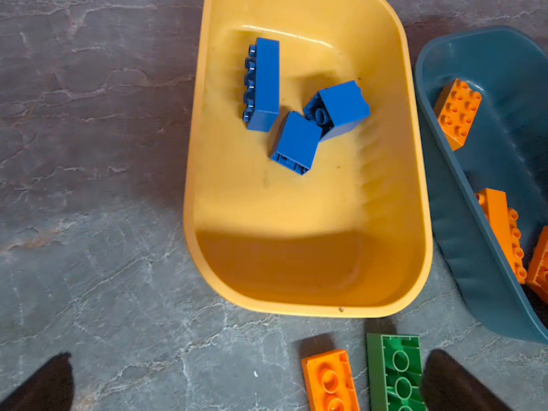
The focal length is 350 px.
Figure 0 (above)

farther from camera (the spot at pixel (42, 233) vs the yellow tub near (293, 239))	The yellow tub near (293, 239).
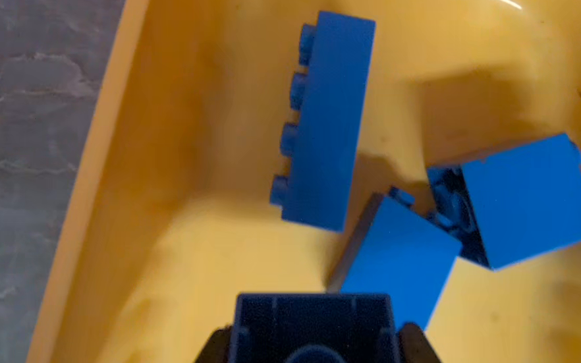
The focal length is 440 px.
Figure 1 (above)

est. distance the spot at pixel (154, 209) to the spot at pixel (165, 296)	3.3cm.
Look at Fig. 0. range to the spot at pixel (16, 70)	24.6cm.
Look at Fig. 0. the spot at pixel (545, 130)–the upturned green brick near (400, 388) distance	26.7cm.
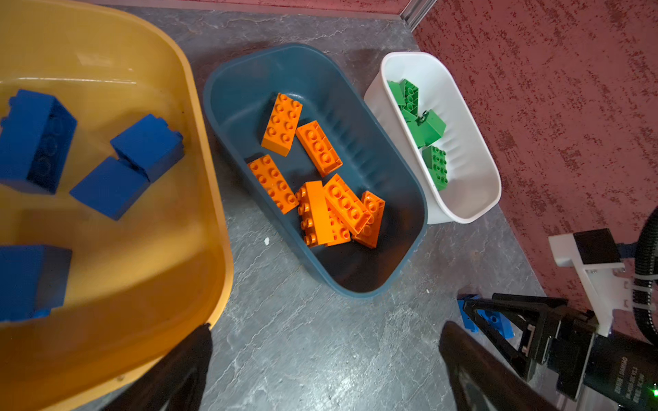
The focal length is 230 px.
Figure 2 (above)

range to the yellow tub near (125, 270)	18.9cm.
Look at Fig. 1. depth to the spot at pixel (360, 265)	15.3cm.
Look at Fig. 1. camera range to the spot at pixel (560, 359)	16.4cm.
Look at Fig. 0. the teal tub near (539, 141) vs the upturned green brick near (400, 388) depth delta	9.0cm.
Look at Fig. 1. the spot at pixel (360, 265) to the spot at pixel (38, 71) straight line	13.7cm.
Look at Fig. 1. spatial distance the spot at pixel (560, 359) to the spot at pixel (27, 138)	20.6cm.
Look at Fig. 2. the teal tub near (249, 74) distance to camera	23.3cm.
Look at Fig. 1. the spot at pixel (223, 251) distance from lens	16.8cm.
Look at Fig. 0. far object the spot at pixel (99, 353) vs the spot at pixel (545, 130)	The spot at pixel (545, 130).
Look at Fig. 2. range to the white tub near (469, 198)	38.4cm.
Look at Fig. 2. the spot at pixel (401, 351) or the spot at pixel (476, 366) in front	The spot at pixel (476, 366).
